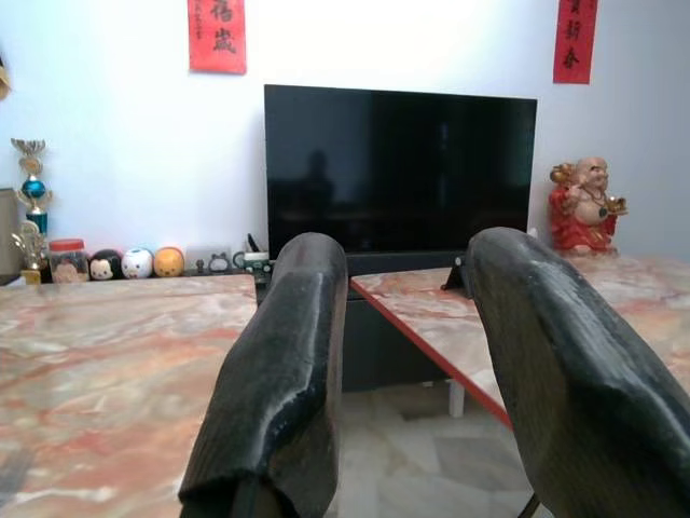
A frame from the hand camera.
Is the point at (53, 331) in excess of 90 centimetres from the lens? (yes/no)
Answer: no
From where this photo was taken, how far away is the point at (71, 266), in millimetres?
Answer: 1370 millimetres
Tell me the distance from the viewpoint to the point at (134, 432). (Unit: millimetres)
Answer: 418 millimetres
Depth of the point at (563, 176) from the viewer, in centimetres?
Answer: 178.8 centimetres
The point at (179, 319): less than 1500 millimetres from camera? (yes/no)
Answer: yes
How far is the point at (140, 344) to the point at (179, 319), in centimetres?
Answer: 10.7 centimetres
